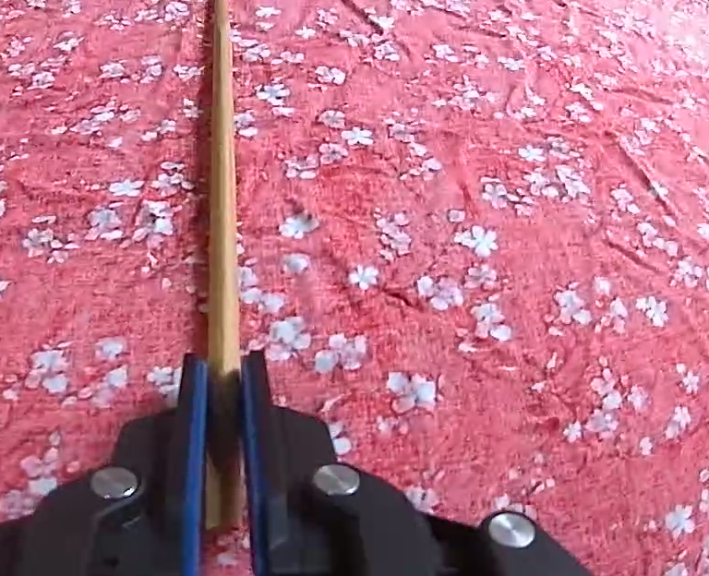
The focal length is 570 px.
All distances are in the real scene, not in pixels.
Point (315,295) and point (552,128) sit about 12.6cm from each other.
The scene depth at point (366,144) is 18.6cm.
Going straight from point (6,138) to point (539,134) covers 19.5cm.
